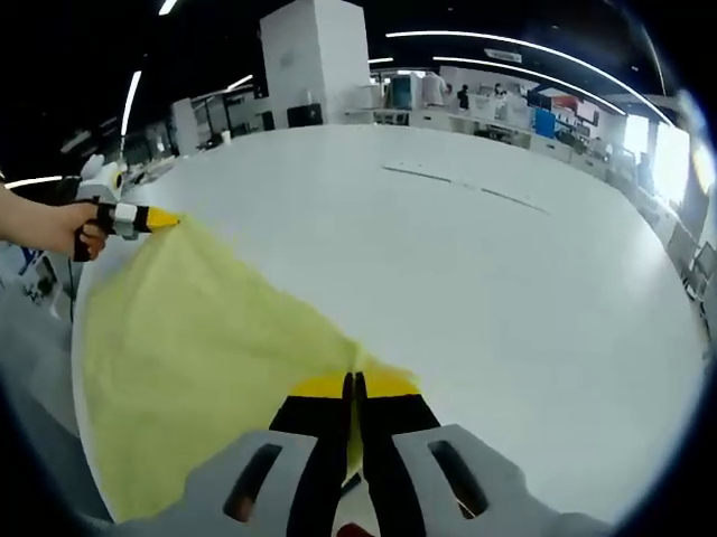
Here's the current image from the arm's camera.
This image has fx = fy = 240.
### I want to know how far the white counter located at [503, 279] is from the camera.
Looks like 17.0cm.

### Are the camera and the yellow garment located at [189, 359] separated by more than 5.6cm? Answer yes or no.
yes

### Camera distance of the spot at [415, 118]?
About 186.2cm.

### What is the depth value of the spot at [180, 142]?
It's about 463.3cm away.

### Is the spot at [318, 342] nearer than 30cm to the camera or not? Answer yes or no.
yes

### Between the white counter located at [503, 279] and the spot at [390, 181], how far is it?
23.4cm or so.

